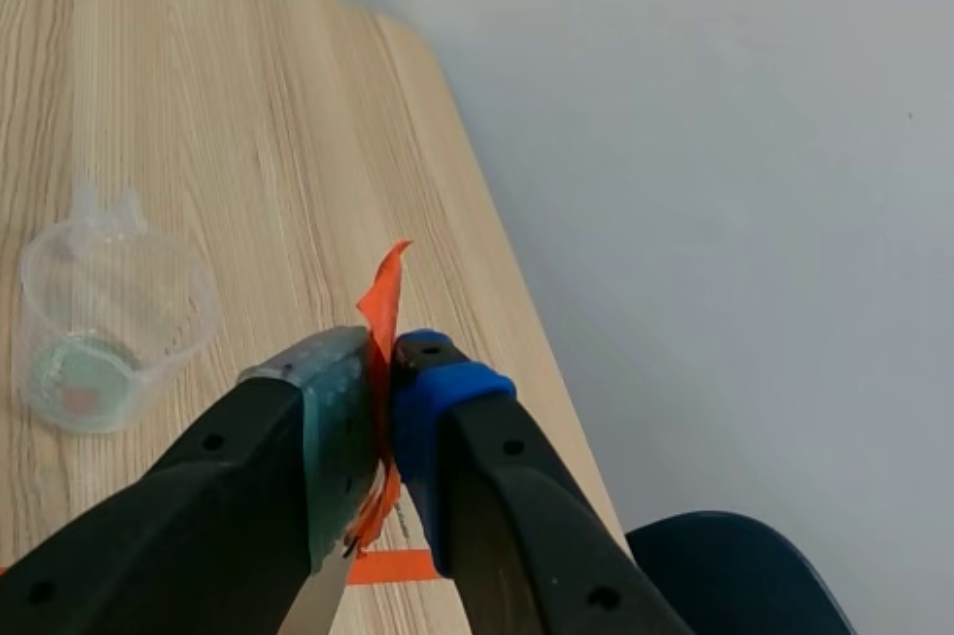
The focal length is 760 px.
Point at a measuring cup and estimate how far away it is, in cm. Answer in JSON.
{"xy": [121, 303], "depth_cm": 43.2}
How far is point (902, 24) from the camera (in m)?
0.77
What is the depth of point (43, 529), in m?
0.36
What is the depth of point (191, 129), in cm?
59.5
